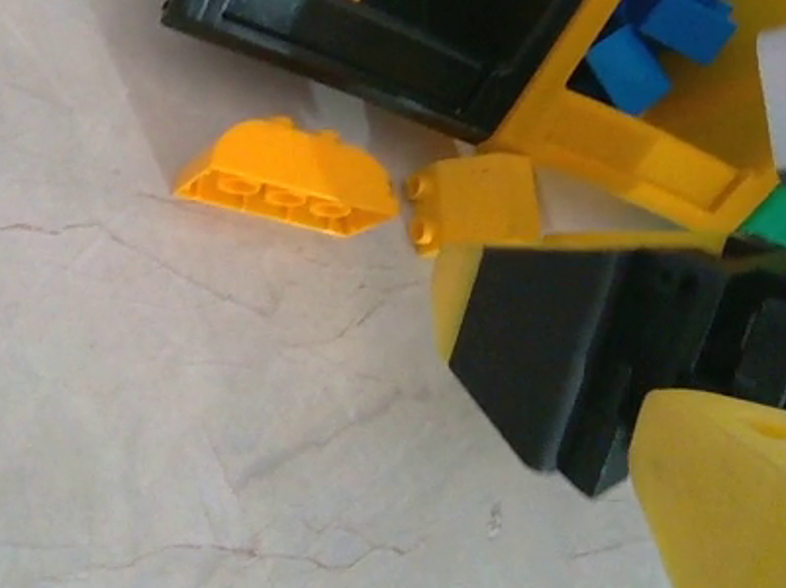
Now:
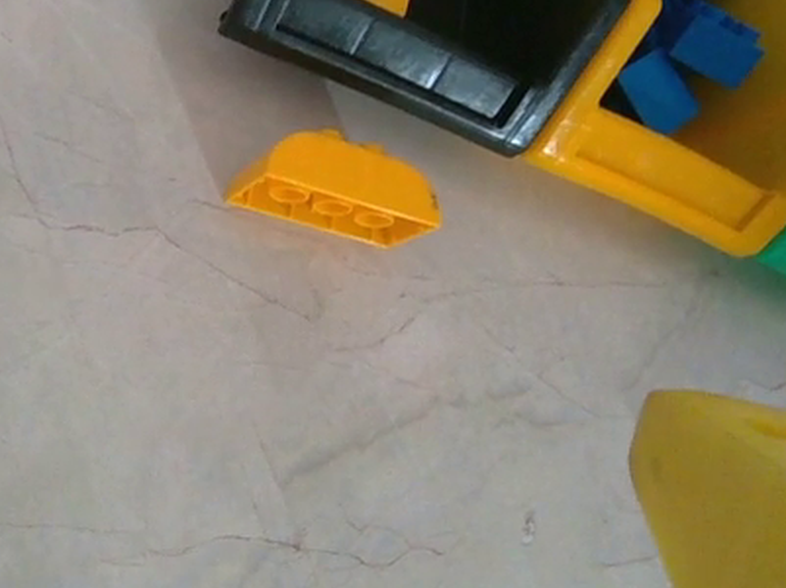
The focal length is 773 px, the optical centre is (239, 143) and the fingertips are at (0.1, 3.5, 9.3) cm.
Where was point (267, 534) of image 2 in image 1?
[220, 541]
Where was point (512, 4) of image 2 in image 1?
out of view
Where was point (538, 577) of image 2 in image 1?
[504, 571]
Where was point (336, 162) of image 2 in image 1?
[287, 152]
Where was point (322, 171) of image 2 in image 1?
[272, 161]
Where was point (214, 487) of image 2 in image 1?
[164, 494]
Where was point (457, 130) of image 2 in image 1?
[416, 117]
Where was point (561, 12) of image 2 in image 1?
out of view
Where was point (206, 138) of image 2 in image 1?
[153, 128]
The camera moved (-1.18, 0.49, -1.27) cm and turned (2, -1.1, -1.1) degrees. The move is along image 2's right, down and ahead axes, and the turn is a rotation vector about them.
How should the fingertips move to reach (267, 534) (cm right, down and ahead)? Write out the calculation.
In image 1: (220, 541)
Lens distortion: small
Corrected for the turn = (220, 541) rotated by (-2, 1.1, 1.1) degrees = (227, 575)
Disparity in y = 575 - 534 = 41 px
Pixels from centre = 575 - 143 = 432 px
Depth = (focal length · move down - pixels from centre · move ahead) / disparity = (773 · 0.49 - 432 · (-1.27)) / 41 = (378.77 - (-548.64)) / 41 = 927.41 / 41 = 22.6 cm
Right of the camera = (x - centre x) · depth / focal length = (267 - 239) · 22.6 / 773 = 0.8 cm
Down from the camera = (y - centre y) · depth / focal length = (534 - 143) · 22.6 / 773 = 11.4 cm
Offset = (right, down, depth) - fingertips = (0.8, 11.4, 22.6) - (0.1, 3.5, 9.3) = (0.7, 7.9, 13.3) cm
Between the fingers? no
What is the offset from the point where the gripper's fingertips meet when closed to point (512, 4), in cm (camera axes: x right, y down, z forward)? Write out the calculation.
In image 1: out of view, so can't triangulate
Estimated depth ≈ 28.8 cm
Right of the camera = (x - centre x) · depth / focal length = (512 - 239) · 28.8 / 773 = 10.2 cm
Down from the camera = (y - centre y) · depth / focal length = (4 - 143) · 28.8 / 773 = -5.2 cm
Offset = (right, down, depth) - fingertips = (10.2, -5.2, 28.8) - (0.1, 3.5, 9.3) = (10.1, -8.7, 19.5) cm
Between the fingers? no
